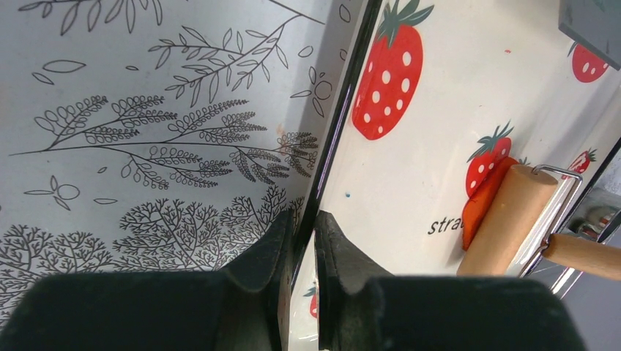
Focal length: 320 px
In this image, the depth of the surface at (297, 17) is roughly 0.110 meters.
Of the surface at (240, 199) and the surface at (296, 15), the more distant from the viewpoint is the surface at (240, 199).
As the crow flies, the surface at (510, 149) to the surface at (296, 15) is 0.195 meters.
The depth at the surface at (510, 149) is 0.228 meters.
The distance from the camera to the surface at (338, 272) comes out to 0.075 meters.
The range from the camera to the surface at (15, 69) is 0.080 meters.
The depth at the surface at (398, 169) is 0.174 meters.
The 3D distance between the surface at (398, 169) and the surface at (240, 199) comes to 0.089 meters.
